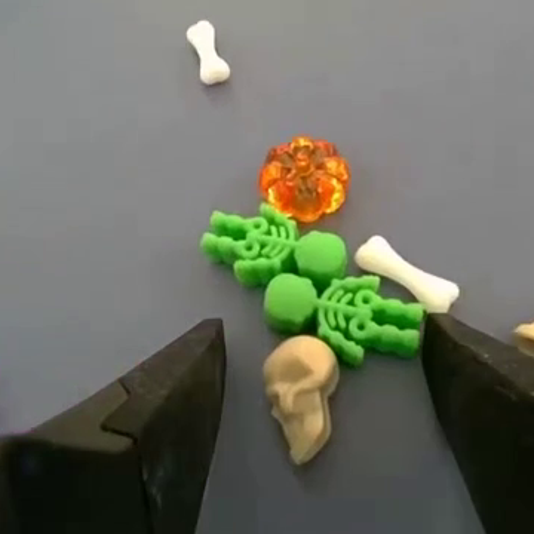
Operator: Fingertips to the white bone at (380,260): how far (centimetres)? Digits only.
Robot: 2.4
